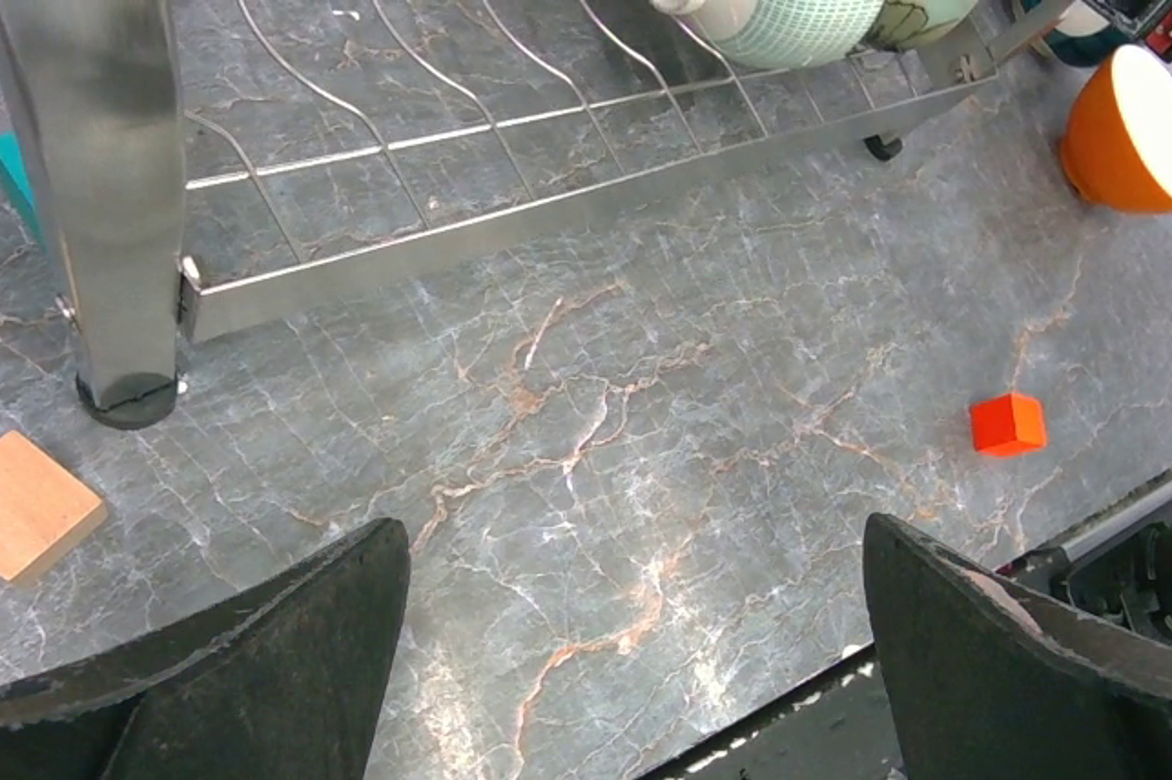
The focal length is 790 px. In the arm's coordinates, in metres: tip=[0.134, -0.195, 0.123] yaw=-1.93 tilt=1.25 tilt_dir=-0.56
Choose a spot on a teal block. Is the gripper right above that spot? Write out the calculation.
Teal block: pixel (4, 177)
Spot straight below the gripper: (438, 601)
Gap right in the picture ≈ -0.127 m
Gap up in the picture ≈ 0.101 m
Picture right, in the arm's axes = (cos(yaw), sin(yaw)) = (cos(-1.93), sin(-1.93)) = (-0.352, -0.936)
Picture up, in the arm's axes = (-sin(yaw), cos(yaw)) = (0.936, -0.352)
Move = gap right × picture right + gap up × picture up = -0.127 × (-0.352, -0.936) + 0.101 × (0.936, -0.352) = (0.139, 0.083) m
New position = tip + move = (0.134, -0.195) + (0.139, 0.083) = (0.273, -0.112) m
Distance to move = √(0.139² + 0.083²) = 0.162 m
Lined up (within 0.02 m)? 0.162 ≥ 0.02, so no
